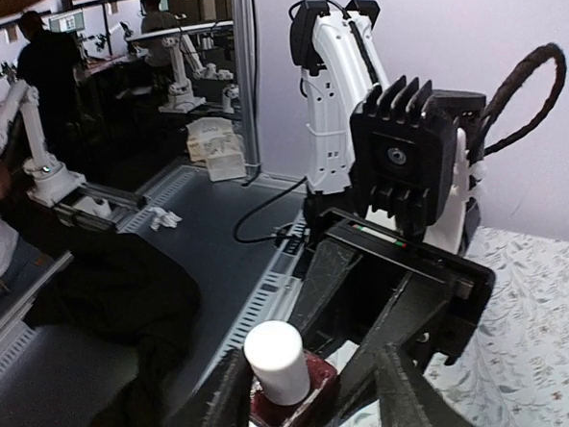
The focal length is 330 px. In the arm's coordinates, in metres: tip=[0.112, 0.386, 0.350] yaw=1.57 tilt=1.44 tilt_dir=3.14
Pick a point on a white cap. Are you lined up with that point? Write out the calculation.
White cap: at (274, 344)
Spot straight below the gripper: (313, 374)
Offset right in the image ≈ -0.010 m
Offset up in the image ≈ -0.004 m
Image right, in the arm's axes = (cos(yaw), sin(yaw)) = (cos(1.57), sin(1.57)) = (0.001, 1.000)
Image up, in the arm's axes = (-sin(yaw), cos(yaw)) = (-1.000, 0.001)
Move = offset right × image right + offset up × image up = -0.010 × (0.001, 1.000) + (-0.004) × (-1.000, 0.001) = (0.004, -0.010) m
Goal = tip + move = (0.112, 0.386) + (0.004, -0.010) = (0.116, 0.376) m
Length of the move = √(0.004² + (-0.010)²) = 0.011 m
Lined up (within 0.02 m)? 0.011 < 0.02, so yes
